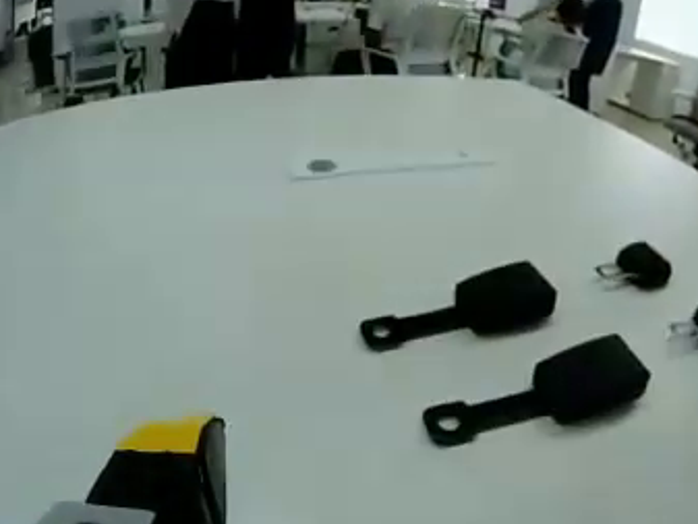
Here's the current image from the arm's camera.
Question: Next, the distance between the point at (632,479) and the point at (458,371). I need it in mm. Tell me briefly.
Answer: Roughly 144mm in a straight line.

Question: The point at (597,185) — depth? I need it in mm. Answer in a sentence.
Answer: The camera is 566mm from the point at (597,185).

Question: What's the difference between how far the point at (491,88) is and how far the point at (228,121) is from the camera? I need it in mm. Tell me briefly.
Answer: Around 294mm deeper.

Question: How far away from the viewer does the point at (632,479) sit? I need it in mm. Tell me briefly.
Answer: About 210mm from the camera.

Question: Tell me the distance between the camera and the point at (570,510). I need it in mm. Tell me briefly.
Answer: About 203mm from the camera.

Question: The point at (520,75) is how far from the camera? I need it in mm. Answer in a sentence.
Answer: The point at (520,75) sits about 2808mm away.

